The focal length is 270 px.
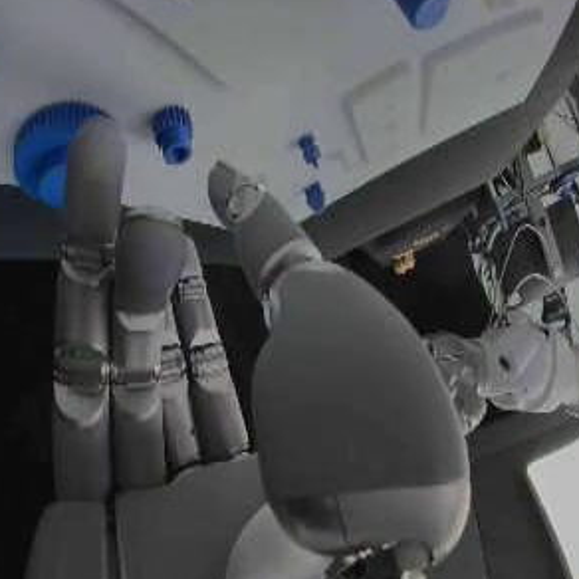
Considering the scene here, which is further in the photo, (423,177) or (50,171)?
(423,177)

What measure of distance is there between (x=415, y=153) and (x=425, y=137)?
0.101ft

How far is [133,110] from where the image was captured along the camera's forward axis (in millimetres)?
109

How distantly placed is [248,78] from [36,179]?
0.12 metres

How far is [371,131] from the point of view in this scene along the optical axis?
0.683ft

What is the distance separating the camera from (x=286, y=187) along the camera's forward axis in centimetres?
26.1

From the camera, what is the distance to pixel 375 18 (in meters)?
0.11

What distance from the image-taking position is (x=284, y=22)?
0.10 m

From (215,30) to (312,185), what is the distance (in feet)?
0.63

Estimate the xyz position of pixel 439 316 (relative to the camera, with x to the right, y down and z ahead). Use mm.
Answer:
(1692, 223, 2786)

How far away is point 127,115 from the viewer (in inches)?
4.34

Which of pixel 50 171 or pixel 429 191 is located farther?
pixel 429 191

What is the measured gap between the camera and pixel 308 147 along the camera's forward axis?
192mm

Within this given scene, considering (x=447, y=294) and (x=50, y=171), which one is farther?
(x=447, y=294)

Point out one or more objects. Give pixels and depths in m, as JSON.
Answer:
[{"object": "small blue gear", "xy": [171, 129], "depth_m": 0.118}, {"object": "large blue gear", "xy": [42, 145], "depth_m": 0.083}]

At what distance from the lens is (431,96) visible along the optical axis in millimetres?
190

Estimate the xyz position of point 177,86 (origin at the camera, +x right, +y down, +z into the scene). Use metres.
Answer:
(-0.053, -0.082, 0.111)

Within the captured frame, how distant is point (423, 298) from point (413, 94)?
3.05 m
